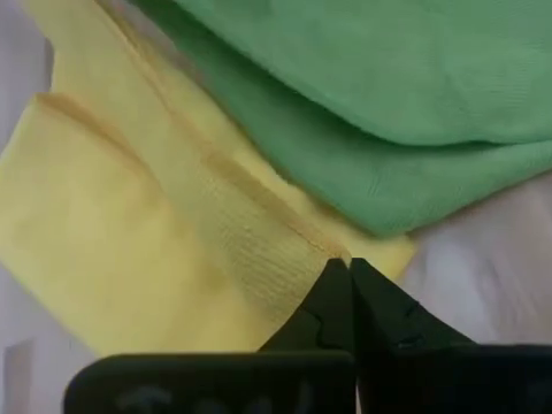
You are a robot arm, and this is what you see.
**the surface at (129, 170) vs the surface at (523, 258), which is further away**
the surface at (129, 170)

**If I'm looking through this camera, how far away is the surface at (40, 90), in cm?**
24.4 centimetres

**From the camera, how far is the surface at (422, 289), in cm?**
15.7 centimetres

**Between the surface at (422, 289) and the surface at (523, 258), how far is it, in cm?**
4.6 centimetres

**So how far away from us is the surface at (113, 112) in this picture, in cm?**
18.1 centimetres

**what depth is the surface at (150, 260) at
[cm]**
16.6 centimetres

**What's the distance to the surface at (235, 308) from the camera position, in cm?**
14.9 centimetres

